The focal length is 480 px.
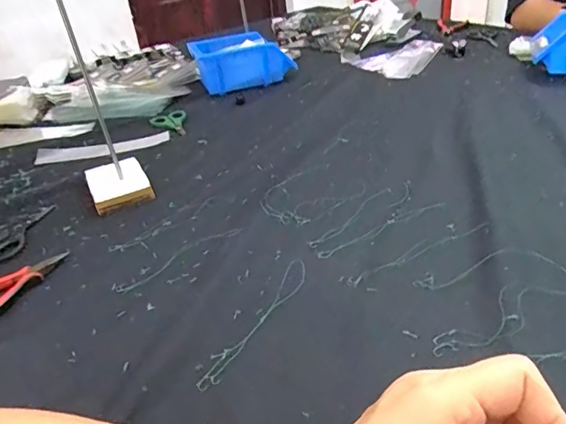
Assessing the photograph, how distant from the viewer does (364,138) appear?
683 millimetres

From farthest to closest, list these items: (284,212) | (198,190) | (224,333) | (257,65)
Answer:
(257,65), (198,190), (284,212), (224,333)

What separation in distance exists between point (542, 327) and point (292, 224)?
253mm

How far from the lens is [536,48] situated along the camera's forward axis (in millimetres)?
852

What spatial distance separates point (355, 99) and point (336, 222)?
0.38 meters

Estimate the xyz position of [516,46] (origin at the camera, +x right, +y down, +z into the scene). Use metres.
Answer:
(0.448, -0.317, 0.926)

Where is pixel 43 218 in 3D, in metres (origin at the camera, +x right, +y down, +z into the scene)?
(-0.289, 0.008, 0.584)

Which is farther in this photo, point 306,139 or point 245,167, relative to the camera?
point 306,139

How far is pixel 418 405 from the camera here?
196 millimetres

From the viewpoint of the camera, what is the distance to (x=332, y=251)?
0.48 meters

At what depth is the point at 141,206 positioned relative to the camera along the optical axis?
58.1 centimetres

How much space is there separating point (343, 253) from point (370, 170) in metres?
0.17

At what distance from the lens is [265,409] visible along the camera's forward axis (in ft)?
1.15

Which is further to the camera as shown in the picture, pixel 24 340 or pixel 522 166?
pixel 522 166

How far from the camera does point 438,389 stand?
7.80 inches

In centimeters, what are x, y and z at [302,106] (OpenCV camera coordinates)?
(3.3, -17.7, 81.3)

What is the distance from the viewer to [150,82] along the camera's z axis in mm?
949

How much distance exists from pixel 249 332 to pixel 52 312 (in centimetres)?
18.9

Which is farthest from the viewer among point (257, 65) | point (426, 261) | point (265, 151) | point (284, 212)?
point (257, 65)

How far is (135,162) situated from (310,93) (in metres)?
0.35

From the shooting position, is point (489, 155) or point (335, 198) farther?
point (489, 155)

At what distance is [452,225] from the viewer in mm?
489

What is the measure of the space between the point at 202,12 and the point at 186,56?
1.54 meters
